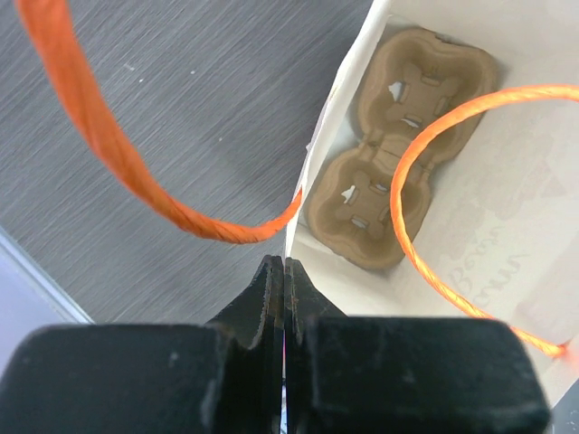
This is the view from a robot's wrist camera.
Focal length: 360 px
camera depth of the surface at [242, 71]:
0.36 m
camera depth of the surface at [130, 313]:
0.43 m
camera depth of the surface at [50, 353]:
0.03 m
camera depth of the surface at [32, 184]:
0.40 m
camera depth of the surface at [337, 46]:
0.35 m
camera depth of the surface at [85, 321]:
0.44 m
